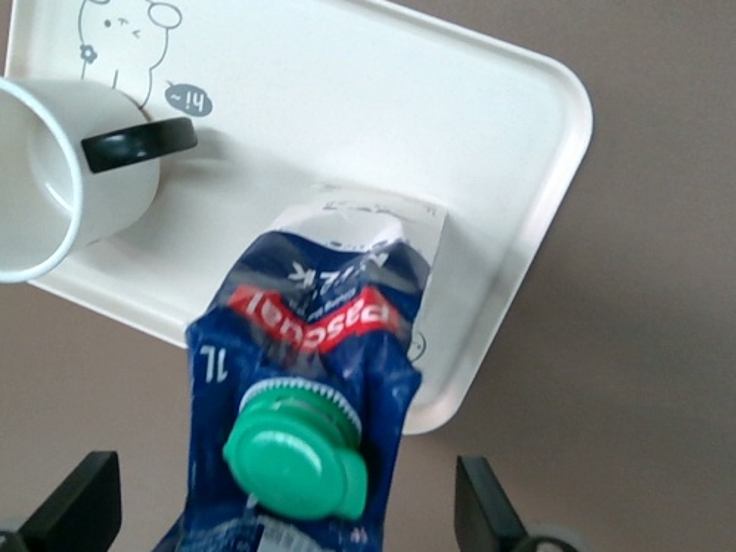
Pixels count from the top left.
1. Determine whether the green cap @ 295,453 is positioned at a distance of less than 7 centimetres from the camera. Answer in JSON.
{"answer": false}
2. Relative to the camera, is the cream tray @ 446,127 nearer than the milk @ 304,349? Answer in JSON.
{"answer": false}
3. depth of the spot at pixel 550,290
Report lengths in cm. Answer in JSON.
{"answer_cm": 31.5}
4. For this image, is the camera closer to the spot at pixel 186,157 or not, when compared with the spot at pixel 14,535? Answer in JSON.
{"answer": false}
